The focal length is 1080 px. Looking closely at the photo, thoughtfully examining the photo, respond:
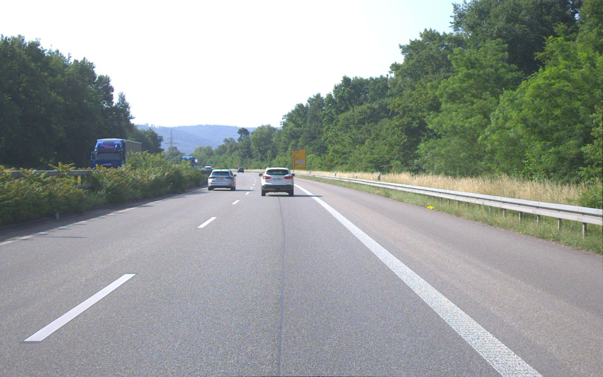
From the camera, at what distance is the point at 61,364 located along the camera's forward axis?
839 centimetres

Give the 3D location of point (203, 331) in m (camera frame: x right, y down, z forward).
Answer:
(-0.90, 1.37, 10.12)

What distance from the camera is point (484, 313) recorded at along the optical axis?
11.6m

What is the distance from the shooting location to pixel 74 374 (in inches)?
313

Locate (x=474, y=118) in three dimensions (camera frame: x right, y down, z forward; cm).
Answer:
(1091, -411, 6723)

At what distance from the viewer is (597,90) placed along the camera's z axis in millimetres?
49358

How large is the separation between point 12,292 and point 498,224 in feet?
61.7

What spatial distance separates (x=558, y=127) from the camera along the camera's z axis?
175 feet

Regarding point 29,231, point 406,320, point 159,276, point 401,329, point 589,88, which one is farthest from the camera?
point 589,88

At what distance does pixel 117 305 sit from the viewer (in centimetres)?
1201

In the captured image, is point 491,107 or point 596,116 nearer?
point 596,116

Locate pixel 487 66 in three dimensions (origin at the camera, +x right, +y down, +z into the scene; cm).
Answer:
(1265, -789, 7249)

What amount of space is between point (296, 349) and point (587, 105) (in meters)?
41.6

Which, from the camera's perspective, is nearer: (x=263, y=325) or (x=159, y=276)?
(x=263, y=325)

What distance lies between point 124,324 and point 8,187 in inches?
646

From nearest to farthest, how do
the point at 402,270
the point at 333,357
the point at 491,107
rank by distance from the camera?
the point at 333,357 → the point at 402,270 → the point at 491,107

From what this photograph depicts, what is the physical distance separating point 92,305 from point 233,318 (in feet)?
5.95

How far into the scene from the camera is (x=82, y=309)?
452 inches

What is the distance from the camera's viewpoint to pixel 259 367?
326 inches

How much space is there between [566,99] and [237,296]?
42490mm

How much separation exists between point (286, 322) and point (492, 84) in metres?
61.9

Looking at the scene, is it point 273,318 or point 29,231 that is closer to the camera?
point 273,318

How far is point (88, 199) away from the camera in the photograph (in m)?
34.2
